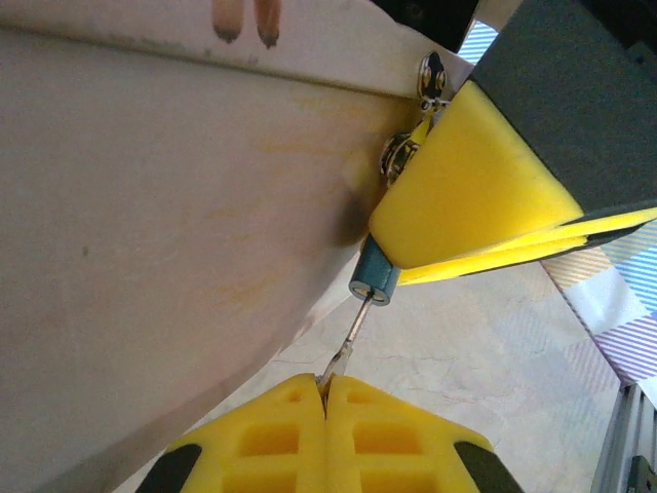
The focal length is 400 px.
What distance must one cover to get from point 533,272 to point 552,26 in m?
0.61

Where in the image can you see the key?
(349, 344)

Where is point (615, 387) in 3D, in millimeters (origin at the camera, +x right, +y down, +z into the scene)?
(420, 201, 572)

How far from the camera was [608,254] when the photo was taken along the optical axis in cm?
66.2

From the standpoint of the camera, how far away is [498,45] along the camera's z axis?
0.08 meters

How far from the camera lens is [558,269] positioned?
71.1 cm

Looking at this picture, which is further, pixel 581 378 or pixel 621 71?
pixel 581 378

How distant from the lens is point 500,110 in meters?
0.08

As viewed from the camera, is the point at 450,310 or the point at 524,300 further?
the point at 524,300

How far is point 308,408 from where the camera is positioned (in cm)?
7.5

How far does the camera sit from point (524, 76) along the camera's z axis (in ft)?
0.25

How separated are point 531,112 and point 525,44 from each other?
0.01m

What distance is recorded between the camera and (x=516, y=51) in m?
0.08

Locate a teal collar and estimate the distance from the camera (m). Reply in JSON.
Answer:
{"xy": [372, 278], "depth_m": 0.095}

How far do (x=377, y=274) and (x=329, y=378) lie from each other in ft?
0.09

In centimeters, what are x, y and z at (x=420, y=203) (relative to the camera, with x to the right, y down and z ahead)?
(2.1, -0.9, 8.5)

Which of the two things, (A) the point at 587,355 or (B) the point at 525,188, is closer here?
(B) the point at 525,188

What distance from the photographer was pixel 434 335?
13.67 inches

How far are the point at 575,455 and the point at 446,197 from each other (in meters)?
0.43
